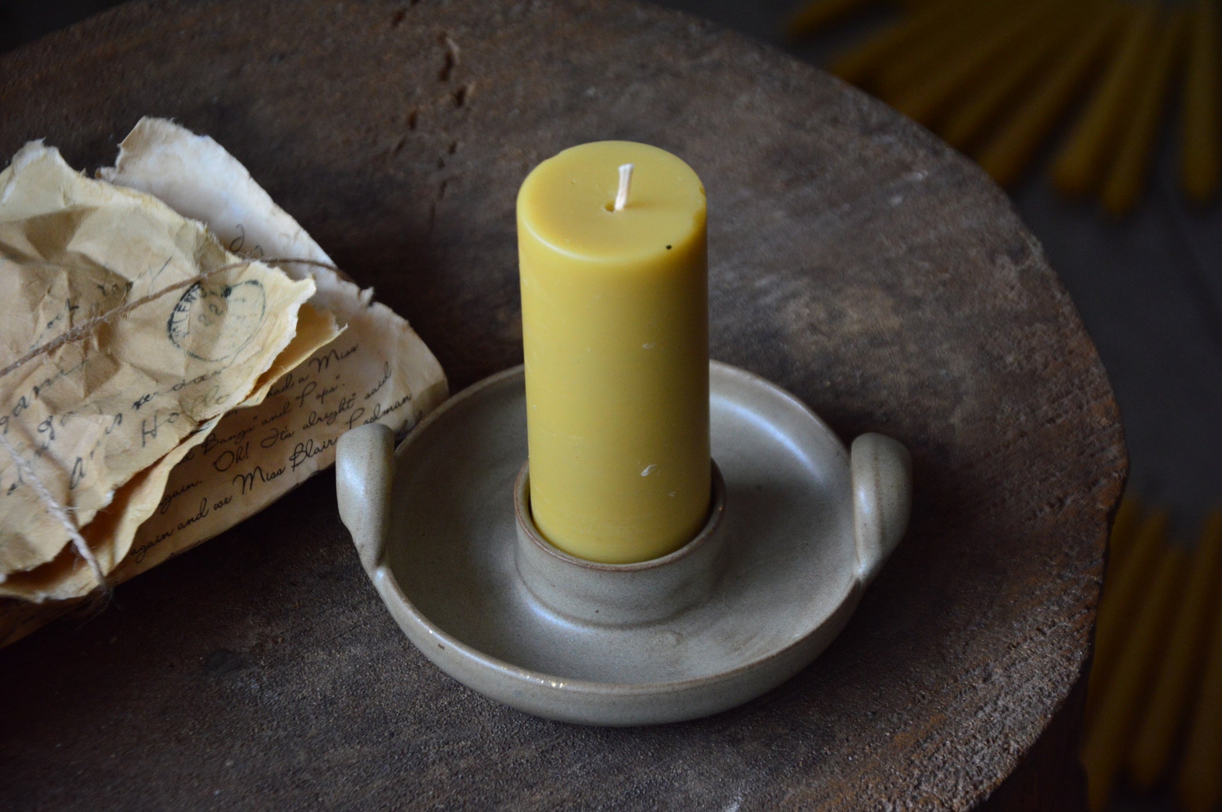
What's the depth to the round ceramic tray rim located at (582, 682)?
465 mm
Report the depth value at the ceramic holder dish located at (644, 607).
510 mm
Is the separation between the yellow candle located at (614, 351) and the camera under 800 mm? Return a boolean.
True
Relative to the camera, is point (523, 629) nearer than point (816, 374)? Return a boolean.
True
